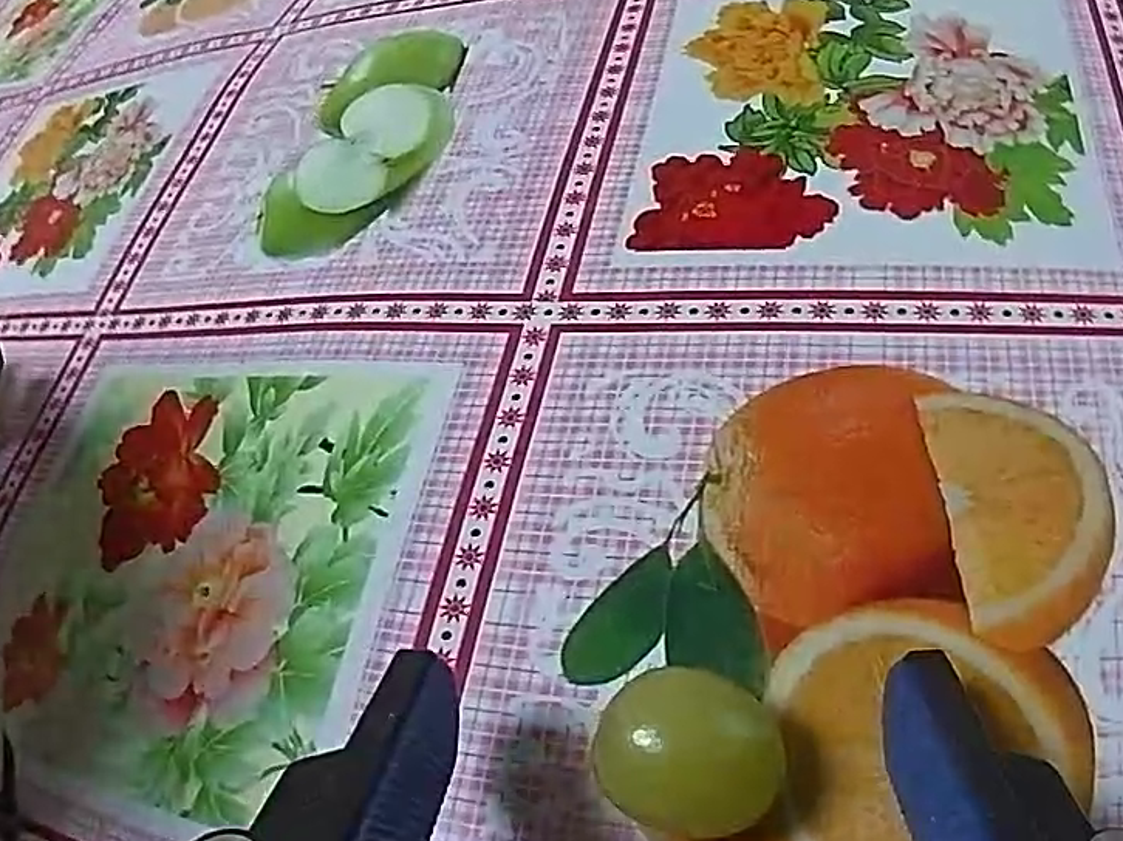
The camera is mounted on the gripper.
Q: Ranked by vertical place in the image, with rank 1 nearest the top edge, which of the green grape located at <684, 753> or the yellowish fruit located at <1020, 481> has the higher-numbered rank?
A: the green grape
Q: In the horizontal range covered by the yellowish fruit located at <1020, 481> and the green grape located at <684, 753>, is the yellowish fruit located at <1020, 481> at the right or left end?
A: right
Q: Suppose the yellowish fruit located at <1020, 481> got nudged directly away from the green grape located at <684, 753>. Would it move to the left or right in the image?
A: right
